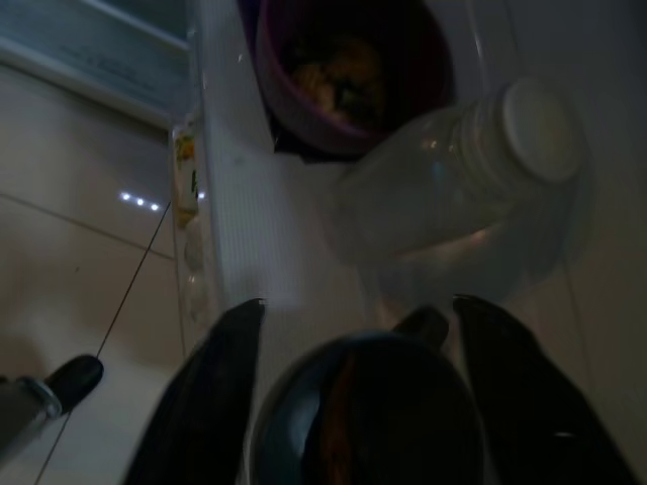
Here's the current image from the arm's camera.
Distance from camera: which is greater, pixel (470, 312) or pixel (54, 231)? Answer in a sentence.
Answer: I think pixel (54, 231).
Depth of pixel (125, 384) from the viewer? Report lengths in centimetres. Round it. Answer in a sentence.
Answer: The camera is 72 cm from pixel (125, 384).
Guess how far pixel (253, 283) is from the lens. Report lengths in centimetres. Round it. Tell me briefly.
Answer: Somewhere near 27 cm.
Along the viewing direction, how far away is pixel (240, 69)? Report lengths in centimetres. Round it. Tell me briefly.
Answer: Looks like 31 cm.
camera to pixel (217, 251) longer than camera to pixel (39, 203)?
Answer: No
